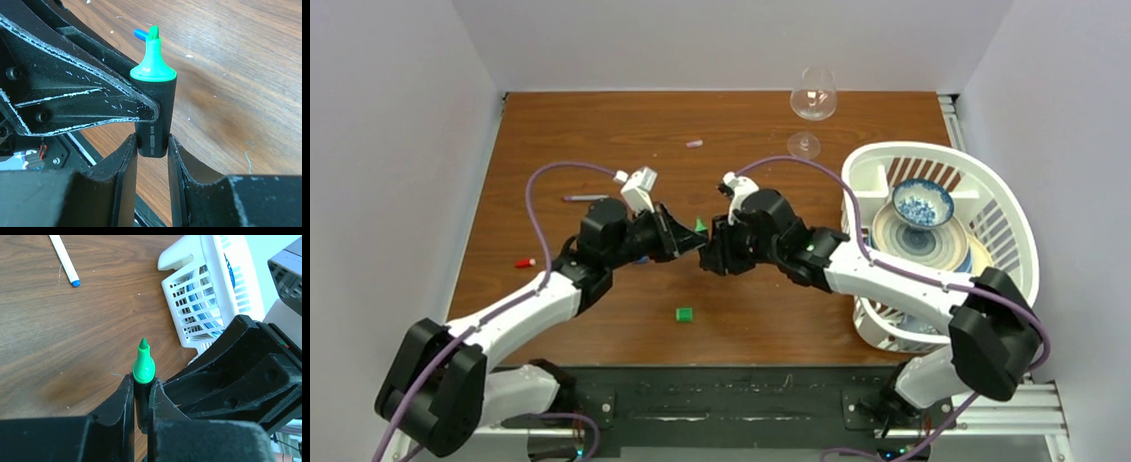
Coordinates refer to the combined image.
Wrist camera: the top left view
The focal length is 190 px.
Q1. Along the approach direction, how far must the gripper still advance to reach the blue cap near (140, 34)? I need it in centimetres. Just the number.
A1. 20

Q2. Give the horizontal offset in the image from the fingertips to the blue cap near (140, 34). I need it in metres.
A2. left by 0.02

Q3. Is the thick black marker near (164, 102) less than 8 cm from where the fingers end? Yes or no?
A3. Yes

